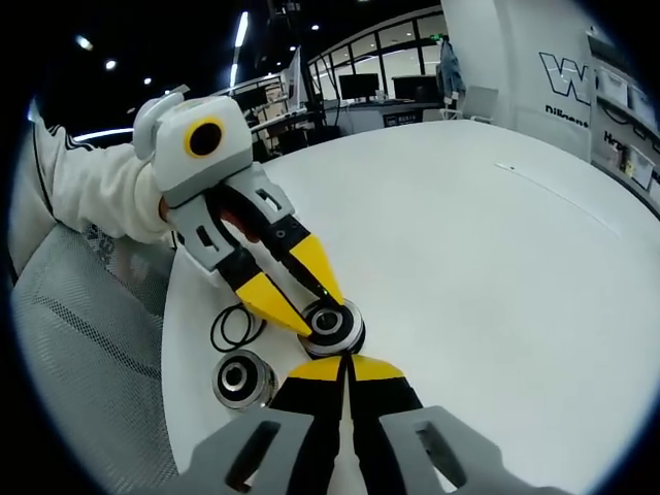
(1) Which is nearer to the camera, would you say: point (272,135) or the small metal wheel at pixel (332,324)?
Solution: small metal wheel at pixel (332,324)
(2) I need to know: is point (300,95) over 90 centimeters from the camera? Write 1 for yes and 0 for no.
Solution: 0
